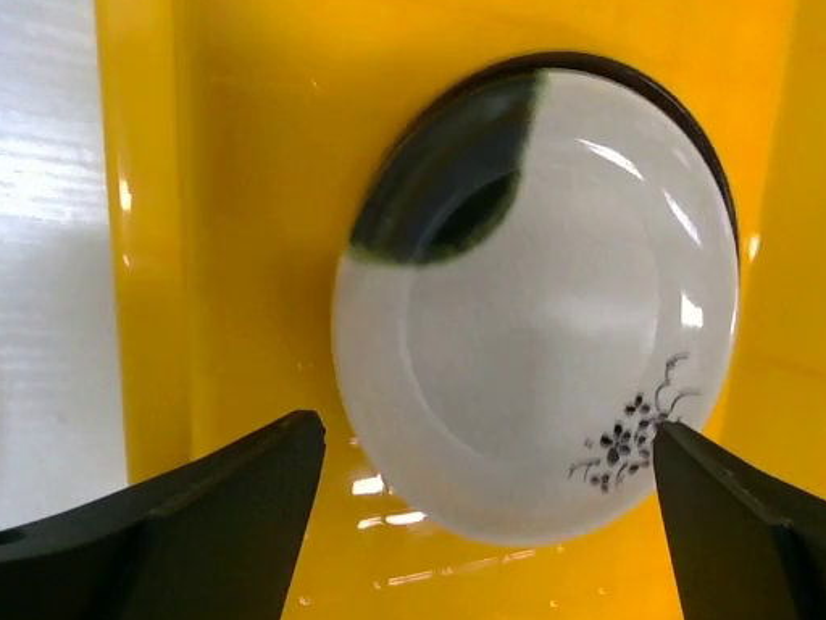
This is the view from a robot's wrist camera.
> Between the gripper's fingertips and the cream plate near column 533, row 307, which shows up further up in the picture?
In the picture, the cream plate near column 533, row 307 appears further up.
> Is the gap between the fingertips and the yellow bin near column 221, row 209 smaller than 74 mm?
no
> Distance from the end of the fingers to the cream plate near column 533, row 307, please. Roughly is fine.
The cream plate near column 533, row 307 lies roughly 65 mm from the fingertips.
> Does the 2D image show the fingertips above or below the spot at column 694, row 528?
In the 2D image, the fingertips are above the spot at column 694, row 528.
